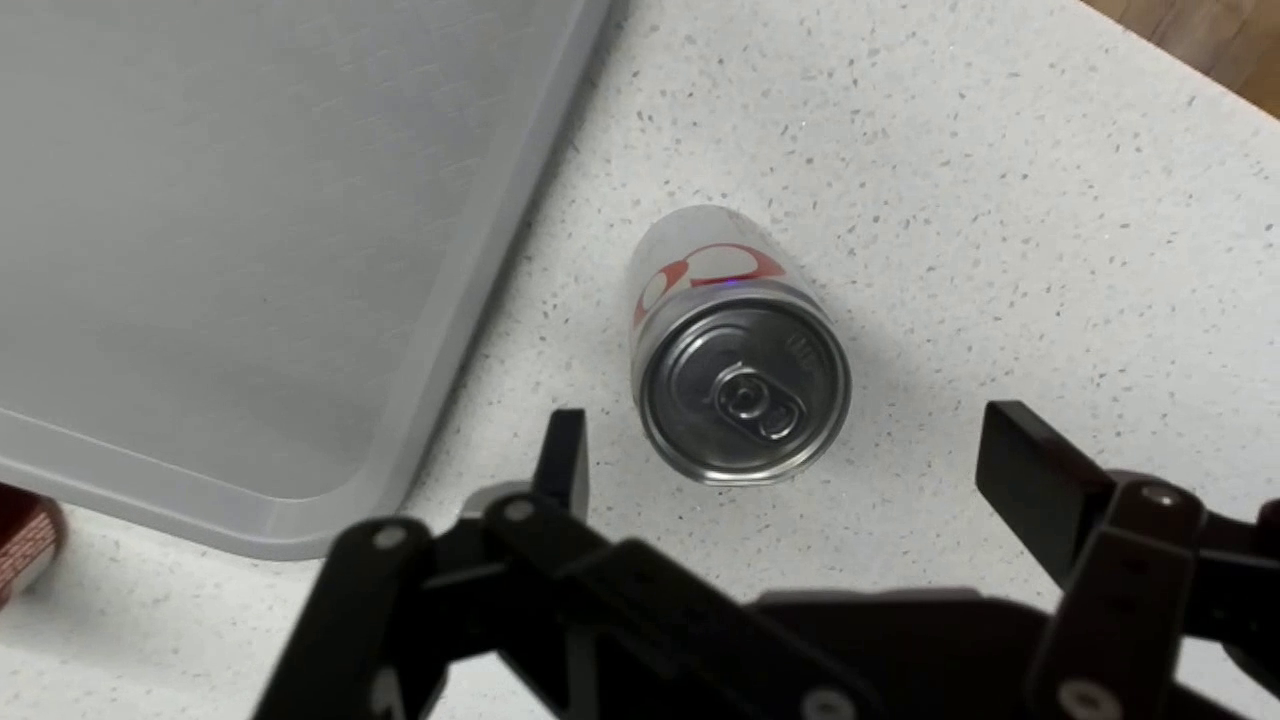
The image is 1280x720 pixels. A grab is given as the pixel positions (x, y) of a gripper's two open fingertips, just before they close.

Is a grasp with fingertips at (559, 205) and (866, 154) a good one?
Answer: No

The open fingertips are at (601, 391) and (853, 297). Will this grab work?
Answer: Yes

